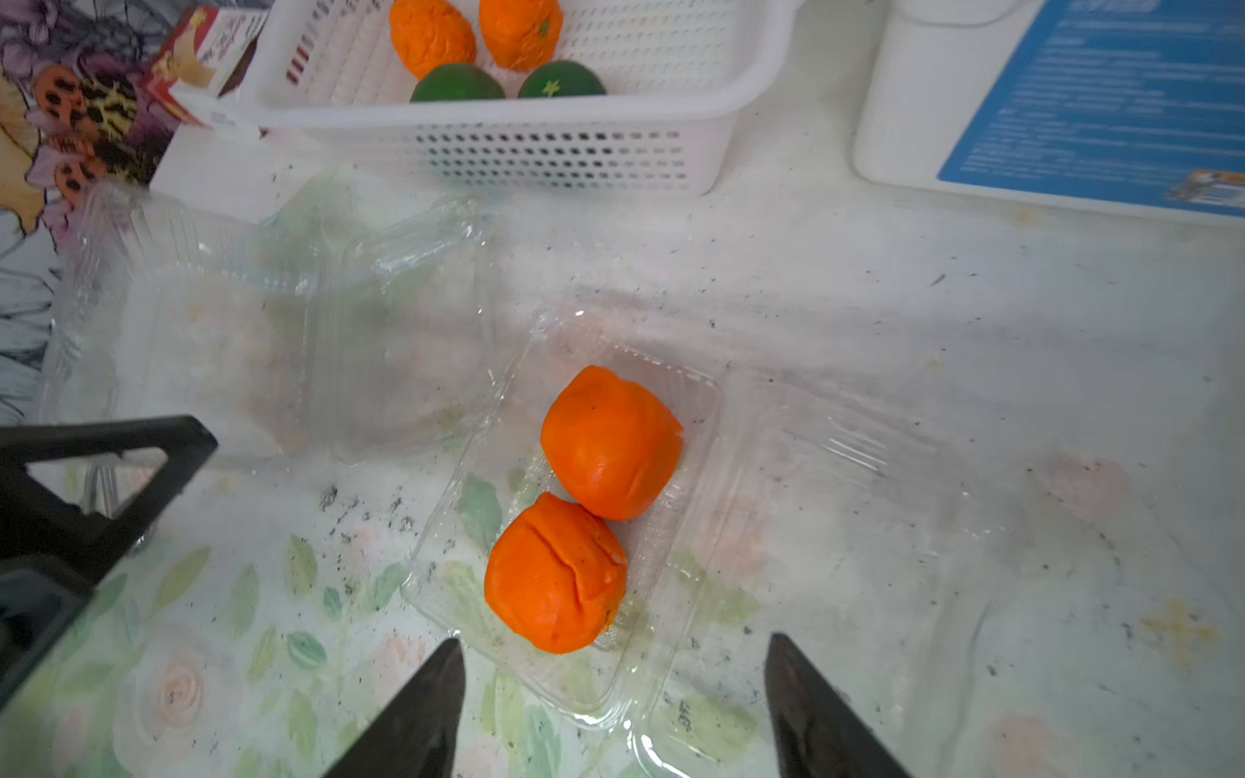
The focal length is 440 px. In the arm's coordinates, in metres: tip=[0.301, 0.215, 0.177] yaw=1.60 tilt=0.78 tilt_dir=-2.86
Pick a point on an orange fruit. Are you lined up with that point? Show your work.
Orange fruit: at (555, 576)
Going straight down, the gripper lands at: (684, 585)
Offset right in the picture ~ -0.057 m
Offset up in the picture ~ 0.008 m
Picture right, in the arm's axes = (cos(yaw), sin(yaw)) = (cos(1.60), sin(1.60)) = (-0.029, 1.000)
Picture up, in the arm's axes = (-sin(yaw), cos(yaw)) = (-1.000, -0.029)
Move = offset right * picture right + offset up * picture up = -0.057 * (-0.029, 1.000) + 0.008 * (-1.000, -0.029) = (-0.006, -0.057) m
Target = tip + move = (0.301, 0.215) + (-0.006, -0.057) = (0.295, 0.158) m
Length of the move = sqrt((-0.006)**2 + (-0.057)**2) = 0.057 m
Lined up (within 0.02 m)? 0.057 >= 0.02, so no
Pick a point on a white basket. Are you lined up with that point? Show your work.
White basket: at (685, 60)
Going straight down, the gripper lands at: (684, 585)
Offset right in the picture ~ 0.016 m
Offset up in the picture ~ 0.364 m
Picture right, in the arm's axes = (cos(yaw), sin(yaw)) = (cos(1.60), sin(1.60)) = (-0.029, 1.000)
Picture up, in the arm's axes = (-sin(yaw), cos(yaw)) = (-1.000, -0.029)
Move = offset right * picture right + offset up * picture up = 0.016 * (-0.029, 1.000) + 0.364 * (-1.000, -0.029) = (-0.364, 0.005) m
Target = tip + move = (0.301, 0.215) + (-0.364, 0.005) = (-0.063, 0.220) m
Length of the move = sqrt((-0.364)**2 + 0.005**2) = 0.364 m
Lined up (within 0.02 m)? 0.364 >= 0.02, so no
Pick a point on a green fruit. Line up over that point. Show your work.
Green fruit: at (559, 79)
Going straight down, the gripper lands at: (684, 585)
Offset right in the picture ~ -0.064 m
Offset up in the picture ~ 0.299 m
Picture right, in the arm's axes = (cos(yaw), sin(yaw)) = (cos(1.60), sin(1.60)) = (-0.029, 1.000)
Picture up, in the arm's axes = (-sin(yaw), cos(yaw)) = (-1.000, -0.029)
Move = offset right * picture right + offset up * picture up = -0.064 * (-0.029, 1.000) + 0.299 * (-1.000, -0.029) = (-0.297, -0.073) m
Target = tip + move = (0.301, 0.215) + (-0.297, -0.073) = (0.004, 0.142) m
Length of the move = sqrt((-0.297)**2 + (-0.073)**2) = 0.306 m
Lined up to begin with (within 0.02 m)? 0.306 >= 0.02, so no
